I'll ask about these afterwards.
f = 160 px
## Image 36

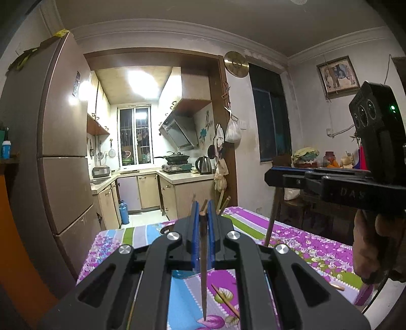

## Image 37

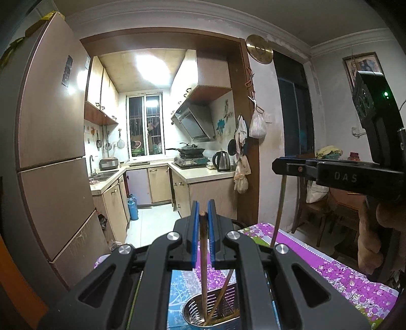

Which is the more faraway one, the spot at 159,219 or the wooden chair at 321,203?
spot at 159,219
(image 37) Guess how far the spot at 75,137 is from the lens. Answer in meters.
0.63
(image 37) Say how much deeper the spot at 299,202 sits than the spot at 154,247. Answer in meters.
1.47
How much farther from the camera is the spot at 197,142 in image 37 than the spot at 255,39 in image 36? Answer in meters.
1.20
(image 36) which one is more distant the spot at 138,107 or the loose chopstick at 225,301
spot at 138,107
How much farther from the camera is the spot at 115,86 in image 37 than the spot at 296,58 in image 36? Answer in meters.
0.61
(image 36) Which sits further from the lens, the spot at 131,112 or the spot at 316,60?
spot at 131,112
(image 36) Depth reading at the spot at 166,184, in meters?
2.01
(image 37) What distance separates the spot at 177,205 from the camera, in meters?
2.40
